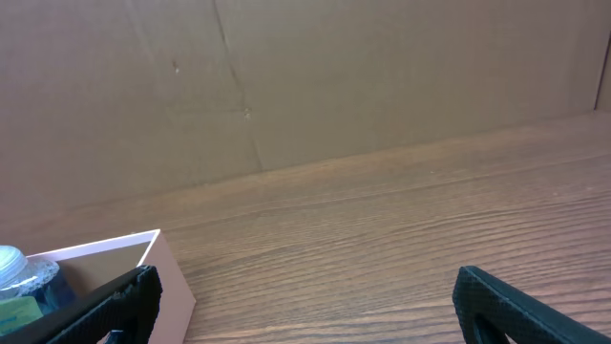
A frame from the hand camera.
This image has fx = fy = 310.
[request] What's the z-distance of the surface at (x=96, y=27) from the camera, in centimeters?
[reply] 52.5
[request] What distance separates the surface at (x=152, y=130) from the camera, in centimeters?
[reply] 60.5
[request] How far does the surface at (x=120, y=185) lie from the point of view of this shot, in centimeters?
[reply] 65.6
[request] 89cm: is the surface at (x=265, y=32) farther than that from the camera?
[reply] No.
[request] Please tell me the depth of the surface at (x=48, y=105) as seen from the camera. Report lengths in centimeters.
[reply] 58.0
[request] camera to the surface at (x=43, y=147) distance pls
Report lengths in centimeters.
[reply] 61.6
[request] I'd like to know the distance between the surface at (x=96, y=27) and the surface at (x=152, y=130). Report lengths in centimeters.
[reply] 19.3
